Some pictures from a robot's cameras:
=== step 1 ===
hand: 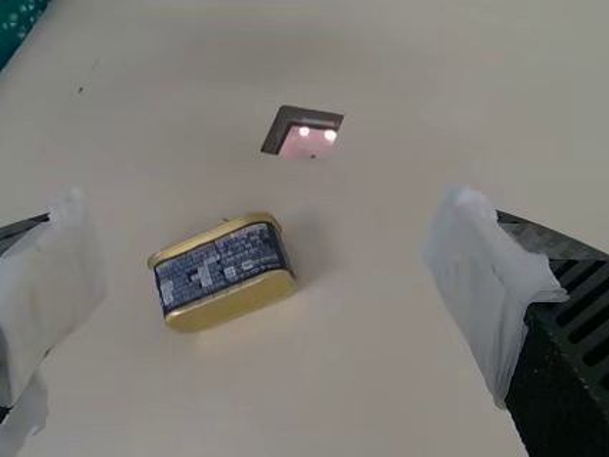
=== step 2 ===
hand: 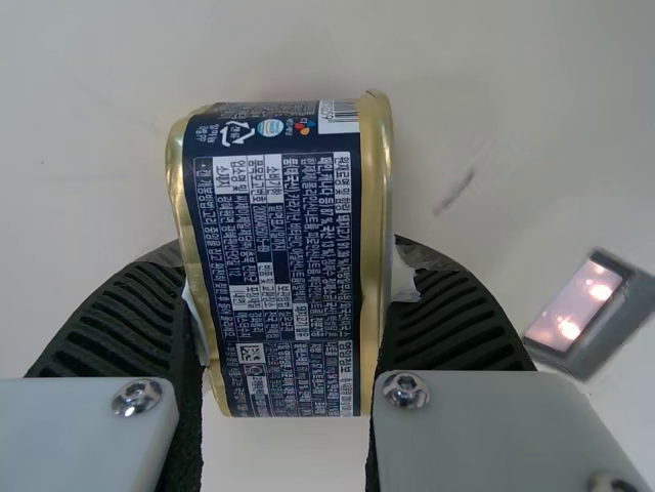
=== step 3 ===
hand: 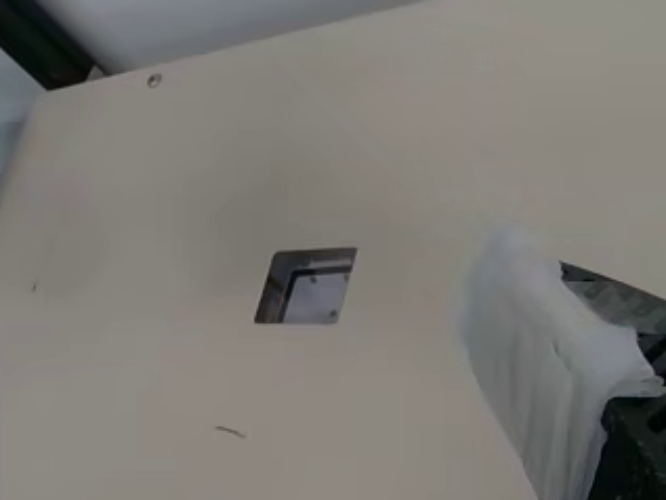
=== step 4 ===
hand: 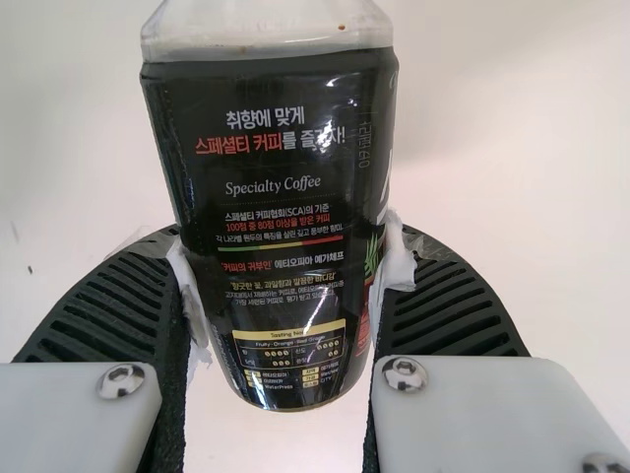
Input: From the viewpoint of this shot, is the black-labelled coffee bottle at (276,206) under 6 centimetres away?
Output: Nope.
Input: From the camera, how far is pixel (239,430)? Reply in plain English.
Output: 32.7 centimetres from the camera.
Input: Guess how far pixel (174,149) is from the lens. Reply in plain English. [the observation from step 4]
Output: Close to 8.2 centimetres.
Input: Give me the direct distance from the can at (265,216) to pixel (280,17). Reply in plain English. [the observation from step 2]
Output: approx 8.1 centimetres
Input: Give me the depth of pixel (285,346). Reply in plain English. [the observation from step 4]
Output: Its depth is about 10.4 centimetres.
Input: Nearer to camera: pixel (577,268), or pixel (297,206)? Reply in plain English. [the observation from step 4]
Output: Pixel (297,206), I think.
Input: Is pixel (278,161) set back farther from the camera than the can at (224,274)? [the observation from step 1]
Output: Yep.
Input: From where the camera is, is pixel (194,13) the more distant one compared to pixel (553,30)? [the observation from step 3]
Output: Yep.
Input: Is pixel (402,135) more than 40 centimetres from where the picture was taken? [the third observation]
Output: Yep.
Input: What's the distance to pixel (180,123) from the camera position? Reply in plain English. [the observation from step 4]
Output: It's 7.9 centimetres away.
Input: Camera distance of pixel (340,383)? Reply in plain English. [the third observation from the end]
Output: Depth: 10.3 centimetres.
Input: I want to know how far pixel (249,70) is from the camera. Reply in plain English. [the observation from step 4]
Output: 7.4 centimetres from the camera.
